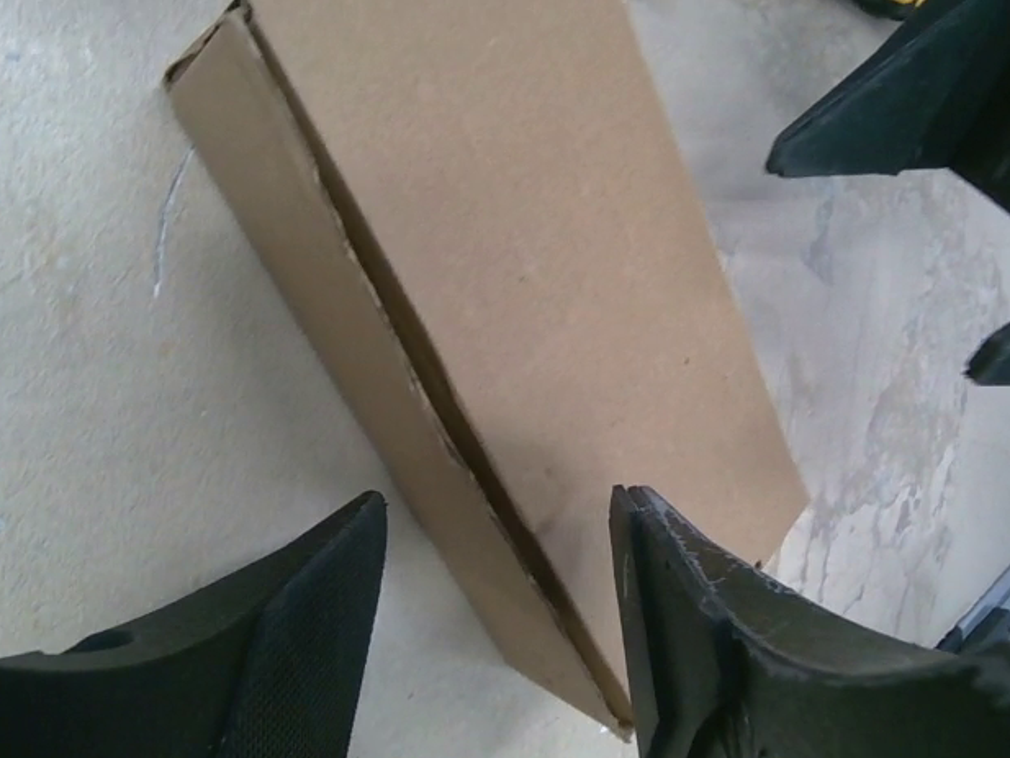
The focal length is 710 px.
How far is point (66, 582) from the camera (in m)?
0.138
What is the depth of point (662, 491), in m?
0.177
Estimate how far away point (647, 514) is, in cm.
12.7
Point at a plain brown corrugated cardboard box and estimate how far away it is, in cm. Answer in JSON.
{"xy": [426, 126], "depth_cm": 13.1}
